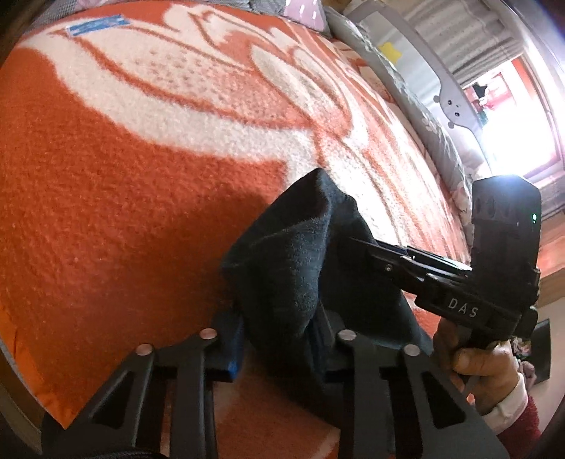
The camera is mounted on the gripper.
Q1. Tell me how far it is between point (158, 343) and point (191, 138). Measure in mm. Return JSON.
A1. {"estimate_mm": 142}

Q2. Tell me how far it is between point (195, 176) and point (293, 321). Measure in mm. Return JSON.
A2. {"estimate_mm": 111}

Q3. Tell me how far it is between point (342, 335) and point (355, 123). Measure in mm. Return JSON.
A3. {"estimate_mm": 388}

